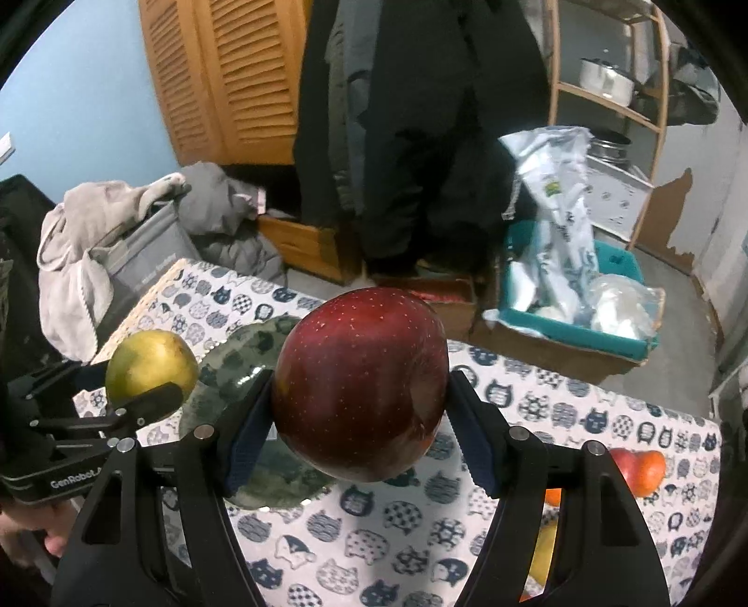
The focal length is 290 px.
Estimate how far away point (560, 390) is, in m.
0.287
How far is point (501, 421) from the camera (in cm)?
7.9
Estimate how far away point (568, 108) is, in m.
0.536
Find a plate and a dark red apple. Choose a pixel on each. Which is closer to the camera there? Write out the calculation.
Plate: pixel (281, 481), depth ≈ 27.8 cm
Dark red apple: pixel (359, 386), depth ≈ 8.5 cm
Compare the depths: 8.5 < 27.8
Closer to the camera: dark red apple
